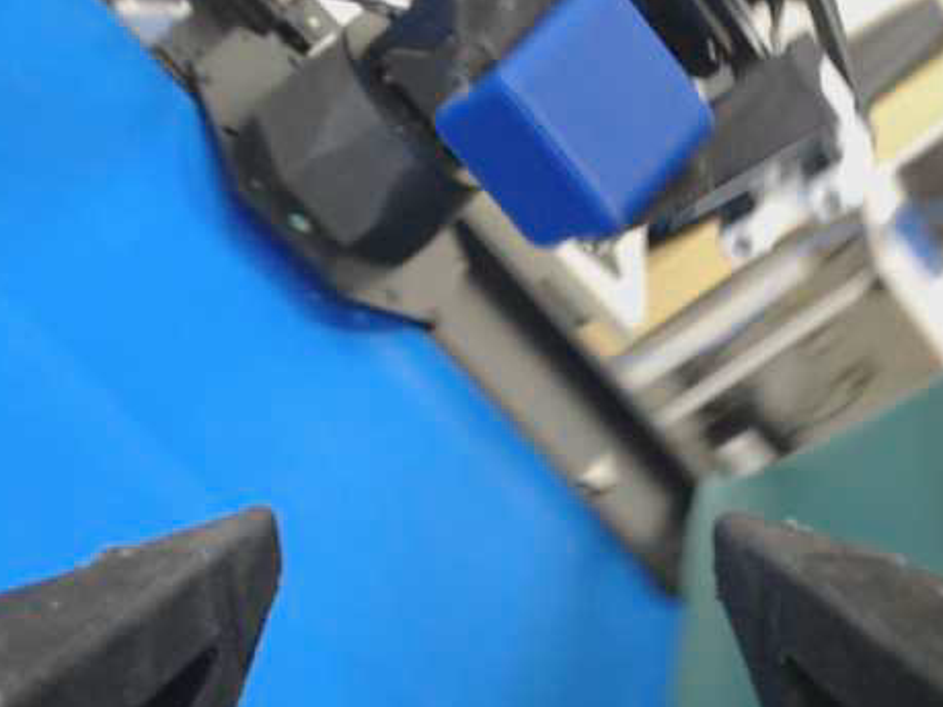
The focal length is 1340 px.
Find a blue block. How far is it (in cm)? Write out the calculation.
Pixel: (586, 120)
Edge pixels: (498, 199), (665, 49)
Size in pixels = √((665 - 498)² + (199 - 49)²) = 224 px
Actual size ≈ 4.9 cm
Depth = focal length · actual size / size in pixels = 1340 · 4.9 / 224 = 29.3 cm
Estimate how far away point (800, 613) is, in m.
0.130
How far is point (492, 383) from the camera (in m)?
0.829
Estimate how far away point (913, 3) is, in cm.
234.3
